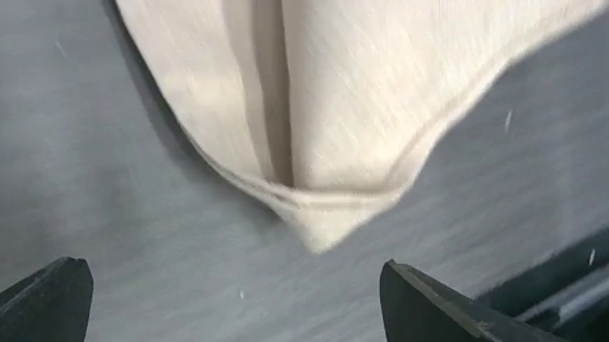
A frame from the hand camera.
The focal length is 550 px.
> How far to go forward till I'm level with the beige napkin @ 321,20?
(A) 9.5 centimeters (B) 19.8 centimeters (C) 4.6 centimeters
(A) 9.5 centimeters
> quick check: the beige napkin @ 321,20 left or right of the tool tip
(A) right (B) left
(A) right
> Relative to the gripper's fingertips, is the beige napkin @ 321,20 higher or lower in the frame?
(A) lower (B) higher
(B) higher
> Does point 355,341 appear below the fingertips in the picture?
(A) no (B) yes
(B) yes
